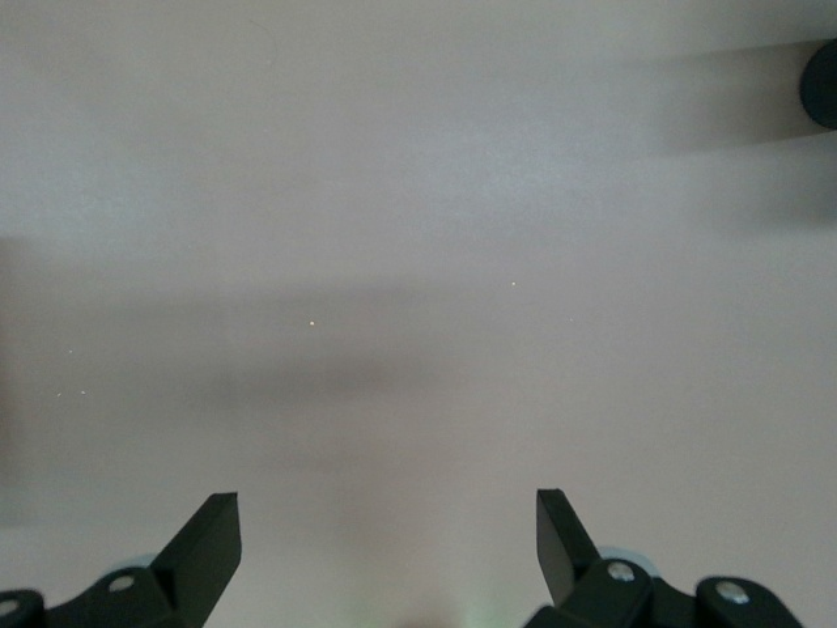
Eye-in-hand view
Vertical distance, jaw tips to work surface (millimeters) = 448
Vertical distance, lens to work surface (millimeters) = 597
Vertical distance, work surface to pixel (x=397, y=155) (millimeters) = 0
